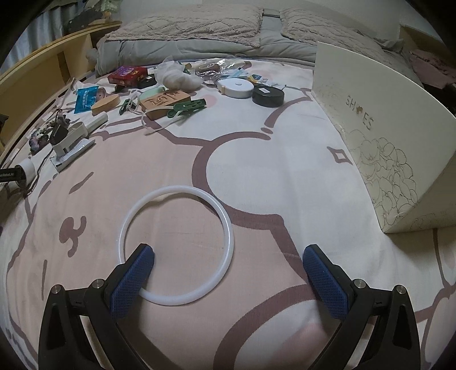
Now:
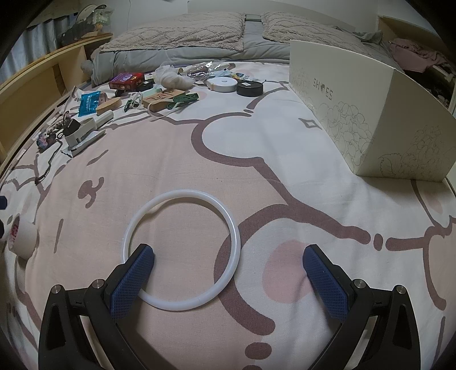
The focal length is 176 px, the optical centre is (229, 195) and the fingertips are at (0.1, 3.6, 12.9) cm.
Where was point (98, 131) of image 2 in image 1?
[87, 140]
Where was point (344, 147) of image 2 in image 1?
[377, 195]
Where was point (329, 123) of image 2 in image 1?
[362, 157]
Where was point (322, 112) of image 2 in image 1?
[354, 140]
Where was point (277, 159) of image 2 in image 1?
[299, 218]
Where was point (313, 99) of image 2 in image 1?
[343, 120]
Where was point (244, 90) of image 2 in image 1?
[262, 98]
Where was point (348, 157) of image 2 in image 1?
[380, 210]
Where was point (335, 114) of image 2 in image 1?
[373, 150]
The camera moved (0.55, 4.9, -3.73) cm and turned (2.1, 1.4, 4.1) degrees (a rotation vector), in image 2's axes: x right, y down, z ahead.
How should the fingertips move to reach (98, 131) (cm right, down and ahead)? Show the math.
In image 1: (87, 140)
Lens distortion: too large to triangulate
Depth by eye ≈ 21.0 cm
Right of the camera ≈ -21.1 cm
Down from the camera ≈ -10.3 cm
Offset = (right, down, depth) - fingertips = (-21.1, -10.3, 21.0) - (0.1, 3.6, 12.9) = (-21.2, -13.9, 8.1) cm
Would closing now pinch that exact spot? no
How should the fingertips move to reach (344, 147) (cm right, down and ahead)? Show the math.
In image 1: (377, 195)
Lens distortion: too large to triangulate
Depth by eye ≈ 16.1 cm
Right of the camera ≈ 12.8 cm
Down from the camera ≈ -5.4 cm
Offset = (right, down, depth) - fingertips = (12.8, -5.4, 16.1) - (0.1, 3.6, 12.9) = (12.7, -9.0, 3.2) cm
Would closing now pinch that exact spot? no
